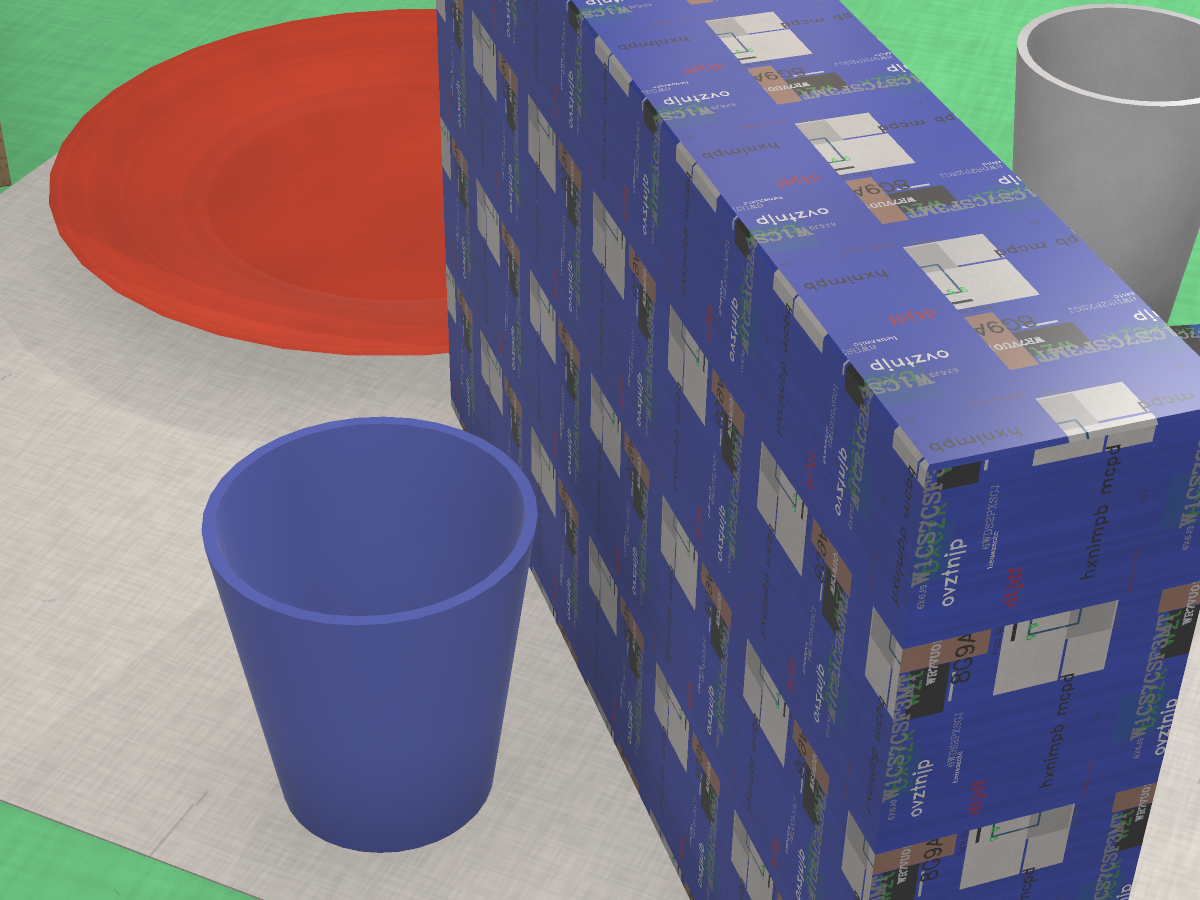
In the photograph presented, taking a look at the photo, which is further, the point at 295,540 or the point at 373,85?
the point at 373,85

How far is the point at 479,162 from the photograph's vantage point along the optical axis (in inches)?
22.47

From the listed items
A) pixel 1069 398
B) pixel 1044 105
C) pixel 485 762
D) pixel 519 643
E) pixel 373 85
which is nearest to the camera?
pixel 1069 398

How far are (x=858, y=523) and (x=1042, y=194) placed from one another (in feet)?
1.051

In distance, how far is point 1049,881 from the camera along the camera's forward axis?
0.400 meters

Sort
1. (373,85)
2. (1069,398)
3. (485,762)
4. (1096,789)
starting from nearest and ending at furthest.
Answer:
(1069,398) < (1096,789) < (485,762) < (373,85)

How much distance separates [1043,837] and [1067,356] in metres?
0.098

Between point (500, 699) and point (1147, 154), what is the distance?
26.8cm

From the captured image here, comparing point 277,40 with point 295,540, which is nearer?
point 295,540

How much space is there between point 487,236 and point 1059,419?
0.886ft

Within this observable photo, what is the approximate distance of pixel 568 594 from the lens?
56.4cm

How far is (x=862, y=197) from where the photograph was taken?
393mm

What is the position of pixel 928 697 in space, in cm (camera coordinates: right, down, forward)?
(5.7, 4.3, 35.7)

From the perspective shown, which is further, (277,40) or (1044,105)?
(277,40)

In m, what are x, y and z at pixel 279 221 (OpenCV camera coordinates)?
(-0.117, -0.084, 0.755)

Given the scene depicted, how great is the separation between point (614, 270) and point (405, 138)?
14.13 inches

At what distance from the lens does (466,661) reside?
0.476 meters

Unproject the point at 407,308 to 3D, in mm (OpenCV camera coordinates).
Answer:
(-66, -48, 703)

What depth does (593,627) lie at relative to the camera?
0.545m

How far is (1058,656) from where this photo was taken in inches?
14.25

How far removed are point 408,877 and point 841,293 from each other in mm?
216

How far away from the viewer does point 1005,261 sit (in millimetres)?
375

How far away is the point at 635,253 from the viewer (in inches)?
17.68
